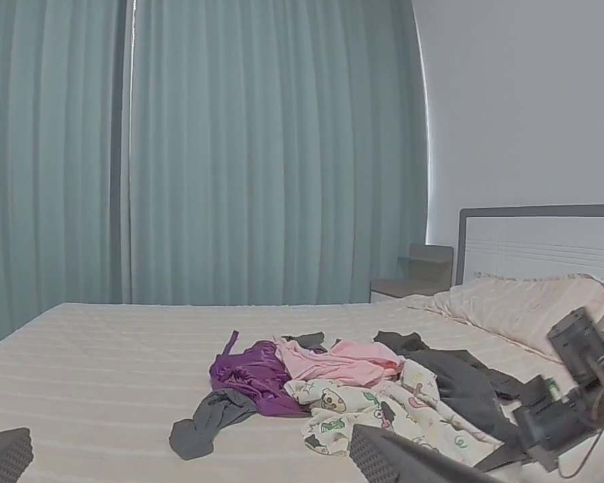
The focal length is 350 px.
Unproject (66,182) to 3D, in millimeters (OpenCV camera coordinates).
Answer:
(-1155, -317, 1470)

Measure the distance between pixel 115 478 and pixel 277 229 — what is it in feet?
5.069

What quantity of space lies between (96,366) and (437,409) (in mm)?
728

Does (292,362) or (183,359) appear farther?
(183,359)

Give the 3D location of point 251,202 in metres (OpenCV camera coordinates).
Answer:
(-0.256, -0.202, 1.796)

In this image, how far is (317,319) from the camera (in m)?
1.309

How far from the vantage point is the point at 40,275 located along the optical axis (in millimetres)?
1450

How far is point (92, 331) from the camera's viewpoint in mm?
949

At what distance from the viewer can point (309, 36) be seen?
6.116ft

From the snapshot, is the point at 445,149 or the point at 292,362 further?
the point at 445,149

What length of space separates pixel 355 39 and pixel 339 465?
7.011 ft

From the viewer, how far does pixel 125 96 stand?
1520 mm

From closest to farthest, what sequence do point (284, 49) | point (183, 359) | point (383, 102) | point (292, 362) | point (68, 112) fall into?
1. point (292, 362)
2. point (183, 359)
3. point (68, 112)
4. point (284, 49)
5. point (383, 102)

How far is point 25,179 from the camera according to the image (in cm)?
139.4

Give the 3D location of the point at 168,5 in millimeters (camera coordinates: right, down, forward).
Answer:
(-631, -1301, 1593)

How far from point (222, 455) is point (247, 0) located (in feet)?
6.939

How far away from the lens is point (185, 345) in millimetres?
911

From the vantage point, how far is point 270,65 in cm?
180.0

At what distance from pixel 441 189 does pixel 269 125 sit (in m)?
1.038

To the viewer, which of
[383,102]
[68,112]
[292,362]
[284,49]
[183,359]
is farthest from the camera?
[383,102]

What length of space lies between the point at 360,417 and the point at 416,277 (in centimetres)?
164.9

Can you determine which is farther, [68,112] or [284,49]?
[284,49]

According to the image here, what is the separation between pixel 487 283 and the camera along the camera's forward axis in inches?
59.61
